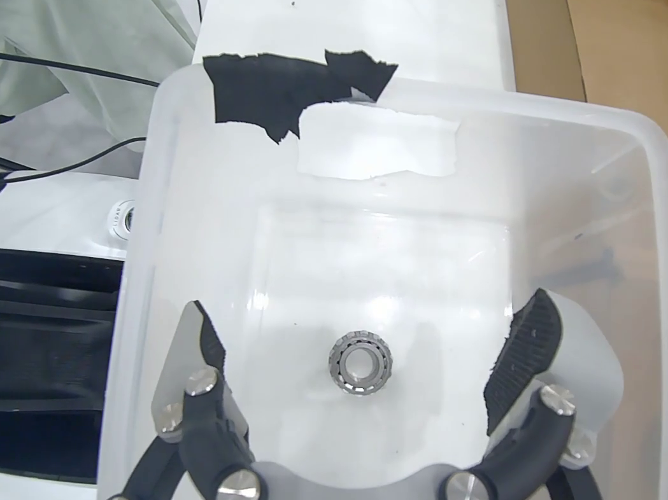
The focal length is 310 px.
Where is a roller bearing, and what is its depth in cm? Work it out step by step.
Location: (359, 364)
Edges: (328, 363), (392, 363)
Size in the image = 392 - 328 = 64 px
Actual size: about 3.6 cm
Distance from the camera = focal length * actual size / size in the image = 310 * 3.6 / 64 = 17.4 cm
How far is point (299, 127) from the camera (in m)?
0.126
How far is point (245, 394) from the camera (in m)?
0.181
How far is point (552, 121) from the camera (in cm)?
11.3
